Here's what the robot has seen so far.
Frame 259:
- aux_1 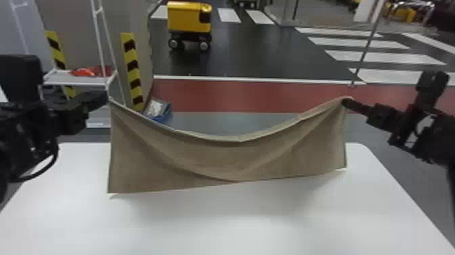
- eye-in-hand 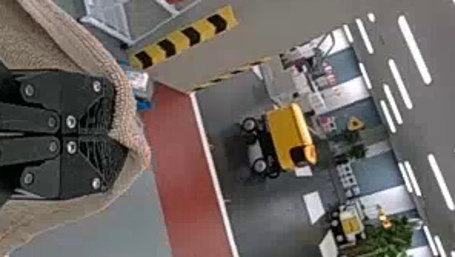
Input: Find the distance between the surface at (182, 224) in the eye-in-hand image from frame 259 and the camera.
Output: 223 cm
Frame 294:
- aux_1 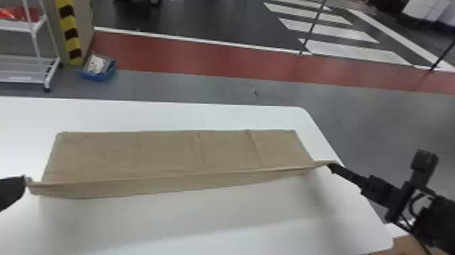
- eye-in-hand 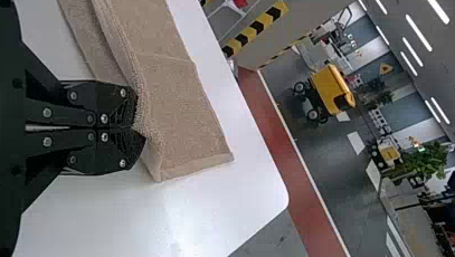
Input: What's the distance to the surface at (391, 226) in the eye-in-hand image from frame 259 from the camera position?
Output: 794 cm
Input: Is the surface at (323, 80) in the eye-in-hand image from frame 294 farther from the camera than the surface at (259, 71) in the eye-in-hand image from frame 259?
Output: no
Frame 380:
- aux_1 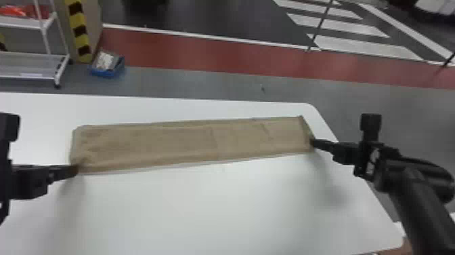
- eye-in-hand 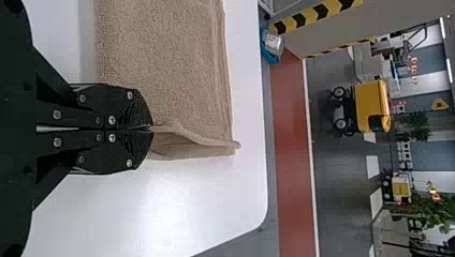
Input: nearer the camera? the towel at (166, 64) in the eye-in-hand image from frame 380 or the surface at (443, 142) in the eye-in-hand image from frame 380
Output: the towel at (166, 64) in the eye-in-hand image from frame 380
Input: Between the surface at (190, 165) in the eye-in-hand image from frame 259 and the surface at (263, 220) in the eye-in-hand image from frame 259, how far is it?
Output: 155 cm
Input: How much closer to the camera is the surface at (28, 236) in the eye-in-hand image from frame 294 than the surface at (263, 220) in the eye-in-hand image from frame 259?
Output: 359 cm
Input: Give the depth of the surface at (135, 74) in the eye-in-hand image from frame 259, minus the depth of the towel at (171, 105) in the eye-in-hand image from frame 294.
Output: 173 cm
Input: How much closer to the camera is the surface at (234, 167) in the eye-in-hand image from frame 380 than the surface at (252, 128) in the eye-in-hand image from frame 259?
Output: 378 cm
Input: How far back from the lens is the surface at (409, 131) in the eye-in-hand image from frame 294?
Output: 1211 cm
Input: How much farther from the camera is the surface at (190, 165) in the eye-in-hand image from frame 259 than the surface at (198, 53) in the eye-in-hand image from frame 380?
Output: 235 cm
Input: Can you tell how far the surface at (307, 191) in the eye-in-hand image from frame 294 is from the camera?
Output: 270 cm
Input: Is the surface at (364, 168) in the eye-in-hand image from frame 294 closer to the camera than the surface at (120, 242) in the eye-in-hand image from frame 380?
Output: no
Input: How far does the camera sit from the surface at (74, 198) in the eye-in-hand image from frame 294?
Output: 23 cm
